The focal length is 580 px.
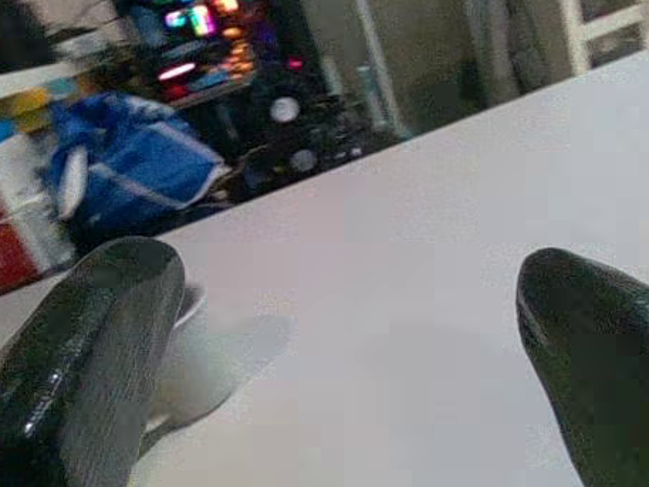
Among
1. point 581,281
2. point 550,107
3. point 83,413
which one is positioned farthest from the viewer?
point 550,107

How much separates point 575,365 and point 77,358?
68mm

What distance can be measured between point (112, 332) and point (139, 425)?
2.0cm

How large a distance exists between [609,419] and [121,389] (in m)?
0.065

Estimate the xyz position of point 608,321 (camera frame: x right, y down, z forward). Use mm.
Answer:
(37, 10, 77)

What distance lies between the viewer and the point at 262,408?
0.417m

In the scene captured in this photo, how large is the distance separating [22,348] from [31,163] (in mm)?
1060

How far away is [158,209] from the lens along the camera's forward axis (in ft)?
3.185

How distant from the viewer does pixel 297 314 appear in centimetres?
51.8

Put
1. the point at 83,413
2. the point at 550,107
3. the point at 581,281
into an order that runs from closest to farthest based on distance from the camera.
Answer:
the point at 83,413
the point at 581,281
the point at 550,107

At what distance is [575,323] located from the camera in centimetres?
8.5

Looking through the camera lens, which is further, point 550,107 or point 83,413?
point 550,107

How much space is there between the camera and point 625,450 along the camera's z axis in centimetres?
7.6

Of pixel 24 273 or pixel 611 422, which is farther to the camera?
pixel 24 273

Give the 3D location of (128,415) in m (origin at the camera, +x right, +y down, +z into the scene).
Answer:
(-0.027, 0.024, 0.081)

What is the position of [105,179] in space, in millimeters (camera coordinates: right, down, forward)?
(-360, -105, 941)

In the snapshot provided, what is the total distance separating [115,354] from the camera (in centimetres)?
7.5

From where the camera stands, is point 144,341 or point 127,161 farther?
point 127,161

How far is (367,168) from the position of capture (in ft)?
2.732

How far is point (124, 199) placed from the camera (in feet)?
3.125

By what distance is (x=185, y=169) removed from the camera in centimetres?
97.7

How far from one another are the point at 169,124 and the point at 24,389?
1.001 m

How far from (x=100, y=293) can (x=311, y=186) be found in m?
0.765
